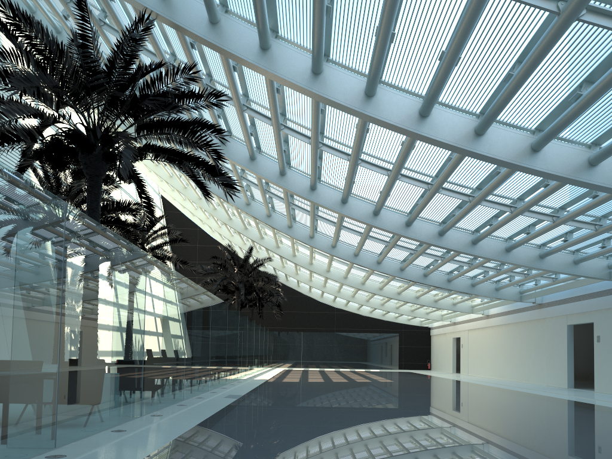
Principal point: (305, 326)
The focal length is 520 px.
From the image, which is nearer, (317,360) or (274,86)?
(274,86)

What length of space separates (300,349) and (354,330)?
445cm

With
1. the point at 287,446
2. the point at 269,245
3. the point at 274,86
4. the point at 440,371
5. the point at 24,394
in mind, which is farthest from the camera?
the point at 440,371

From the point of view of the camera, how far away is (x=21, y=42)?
342 inches

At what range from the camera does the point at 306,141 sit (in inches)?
463

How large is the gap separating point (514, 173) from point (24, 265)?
27.2 ft

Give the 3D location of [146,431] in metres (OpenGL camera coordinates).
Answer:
(-2.13, -1.40, -6.94)

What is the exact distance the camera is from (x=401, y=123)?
8.56m

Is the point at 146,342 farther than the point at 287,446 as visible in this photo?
Yes

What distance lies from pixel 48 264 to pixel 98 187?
434cm

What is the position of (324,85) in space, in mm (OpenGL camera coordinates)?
(311, 3972, -8599)

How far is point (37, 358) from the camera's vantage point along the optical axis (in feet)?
16.8

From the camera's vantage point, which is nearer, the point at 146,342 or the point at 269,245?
the point at 146,342

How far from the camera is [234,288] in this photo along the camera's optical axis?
27885 mm

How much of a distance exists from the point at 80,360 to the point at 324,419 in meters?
4.18

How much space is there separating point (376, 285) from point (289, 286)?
13.3 meters

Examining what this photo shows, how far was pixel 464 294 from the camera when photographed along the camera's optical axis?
78.0 feet

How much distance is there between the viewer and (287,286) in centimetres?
3952

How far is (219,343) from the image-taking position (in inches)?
608

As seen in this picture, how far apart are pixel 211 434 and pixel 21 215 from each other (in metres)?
3.56

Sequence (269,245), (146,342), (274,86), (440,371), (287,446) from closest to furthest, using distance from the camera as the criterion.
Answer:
(287,446) → (146,342) → (274,86) → (269,245) → (440,371)

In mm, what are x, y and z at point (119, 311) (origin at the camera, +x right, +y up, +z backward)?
(-2610, 215, -7281)

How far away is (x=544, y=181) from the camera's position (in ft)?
34.2
